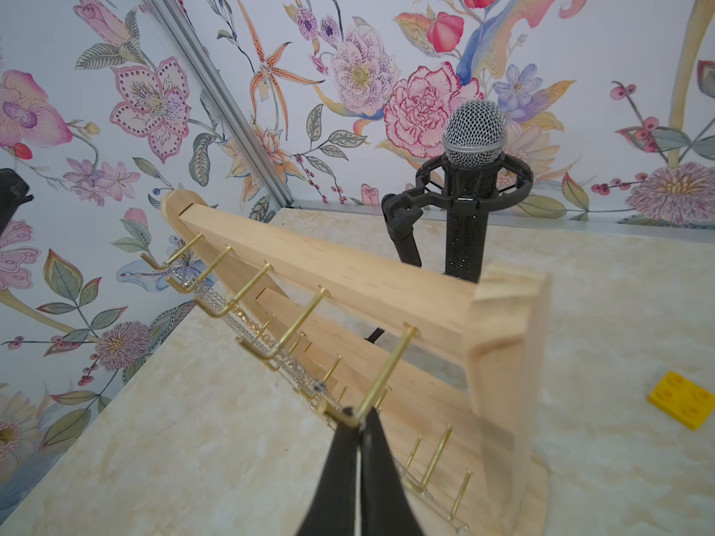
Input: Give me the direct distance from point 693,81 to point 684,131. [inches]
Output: 1.9
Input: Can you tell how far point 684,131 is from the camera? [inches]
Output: 12.0
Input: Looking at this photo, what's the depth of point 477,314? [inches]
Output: 2.5
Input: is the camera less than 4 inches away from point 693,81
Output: No.
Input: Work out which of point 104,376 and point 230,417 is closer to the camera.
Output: point 230,417
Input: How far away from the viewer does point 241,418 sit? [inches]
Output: 16.2
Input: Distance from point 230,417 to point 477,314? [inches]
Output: 17.6
